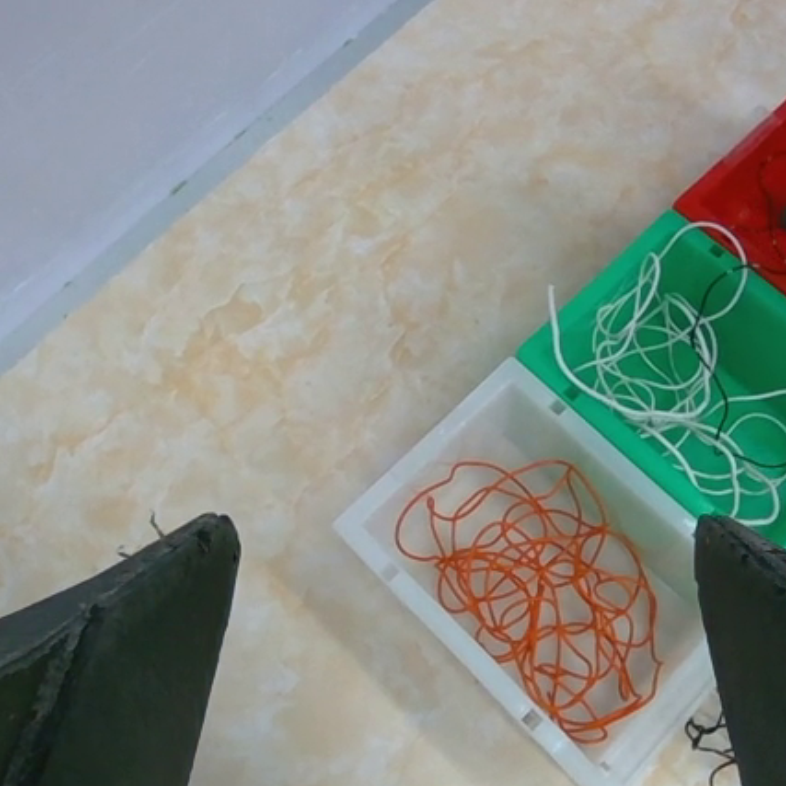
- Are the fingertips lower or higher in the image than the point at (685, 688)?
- The fingertips are higher in the image.
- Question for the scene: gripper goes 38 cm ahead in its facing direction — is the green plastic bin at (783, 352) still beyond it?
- No
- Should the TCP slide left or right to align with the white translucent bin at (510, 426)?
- Right for the white translucent bin at (510, 426).
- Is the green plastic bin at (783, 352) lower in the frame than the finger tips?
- No.
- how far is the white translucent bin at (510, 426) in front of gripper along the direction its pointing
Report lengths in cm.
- About 18.4 cm.
